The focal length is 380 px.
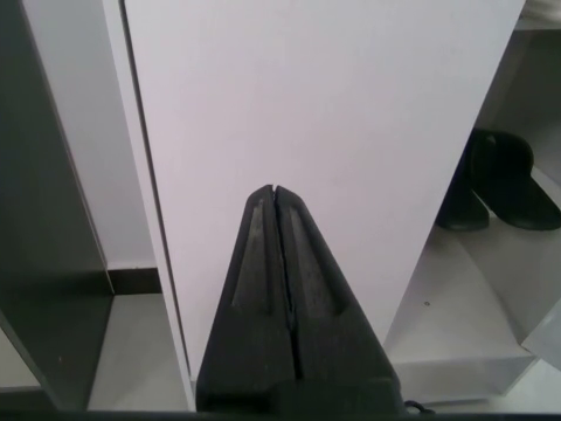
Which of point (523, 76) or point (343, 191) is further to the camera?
point (523, 76)

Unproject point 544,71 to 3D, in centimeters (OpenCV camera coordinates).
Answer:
(32.4, -17.1, 50.6)

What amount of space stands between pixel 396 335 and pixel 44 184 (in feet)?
1.640

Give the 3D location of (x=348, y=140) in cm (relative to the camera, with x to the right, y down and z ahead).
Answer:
(4.7, -4.9, 27.6)

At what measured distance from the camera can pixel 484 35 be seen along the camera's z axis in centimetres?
24.2

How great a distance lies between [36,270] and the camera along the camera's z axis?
42.1 cm

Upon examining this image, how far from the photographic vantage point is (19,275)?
15.12 inches

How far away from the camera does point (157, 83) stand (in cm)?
23.3

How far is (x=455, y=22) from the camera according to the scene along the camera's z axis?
0.236 metres

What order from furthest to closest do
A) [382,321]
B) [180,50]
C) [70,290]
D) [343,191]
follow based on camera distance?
[70,290] > [382,321] > [343,191] > [180,50]

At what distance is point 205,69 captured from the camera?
9.12 inches

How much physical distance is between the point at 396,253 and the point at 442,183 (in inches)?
3.05

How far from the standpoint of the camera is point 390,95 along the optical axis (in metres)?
0.258

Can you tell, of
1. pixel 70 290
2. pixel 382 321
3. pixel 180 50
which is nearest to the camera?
pixel 180 50

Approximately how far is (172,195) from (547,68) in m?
0.489

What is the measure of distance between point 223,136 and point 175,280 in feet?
0.502

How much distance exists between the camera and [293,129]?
265 mm

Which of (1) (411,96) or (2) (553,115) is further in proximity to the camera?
(2) (553,115)

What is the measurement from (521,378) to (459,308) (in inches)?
4.96

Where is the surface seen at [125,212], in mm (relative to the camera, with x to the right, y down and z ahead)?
(-251, 3, 601)

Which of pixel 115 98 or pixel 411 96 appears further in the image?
pixel 115 98

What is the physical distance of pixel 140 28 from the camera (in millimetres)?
213

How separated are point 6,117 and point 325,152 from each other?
13.15 inches
